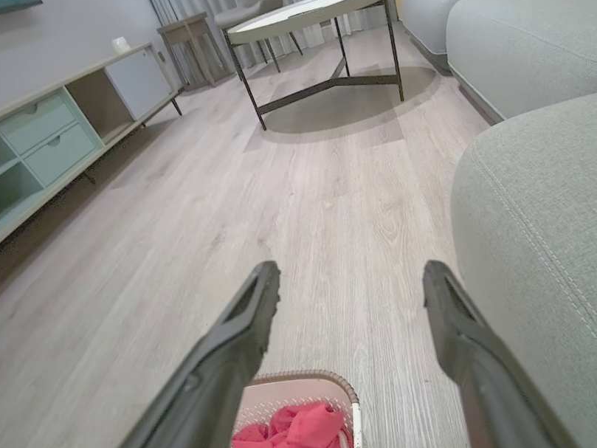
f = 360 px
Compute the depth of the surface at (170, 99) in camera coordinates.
roughly 2658 millimeters
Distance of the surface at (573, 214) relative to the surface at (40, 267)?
roughly 1707 millimeters
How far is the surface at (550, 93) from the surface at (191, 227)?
roughly 1111 millimeters
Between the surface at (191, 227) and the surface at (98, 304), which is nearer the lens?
the surface at (98, 304)
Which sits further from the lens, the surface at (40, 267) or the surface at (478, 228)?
the surface at (40, 267)
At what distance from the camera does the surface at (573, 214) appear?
roughly 289 millimeters
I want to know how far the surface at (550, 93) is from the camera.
roughly 655 millimeters
